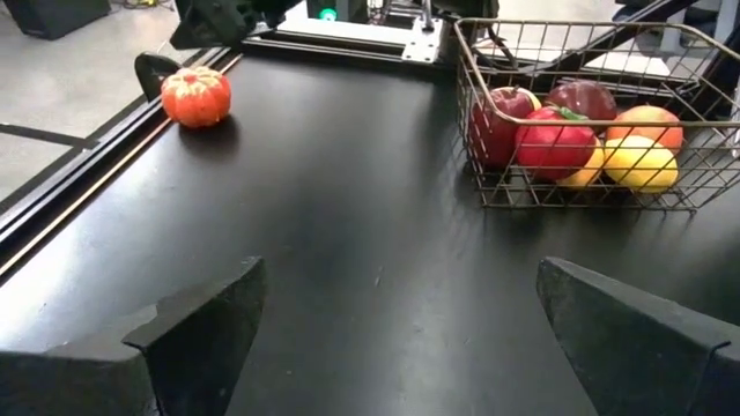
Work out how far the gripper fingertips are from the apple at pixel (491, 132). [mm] around 295 millimetres
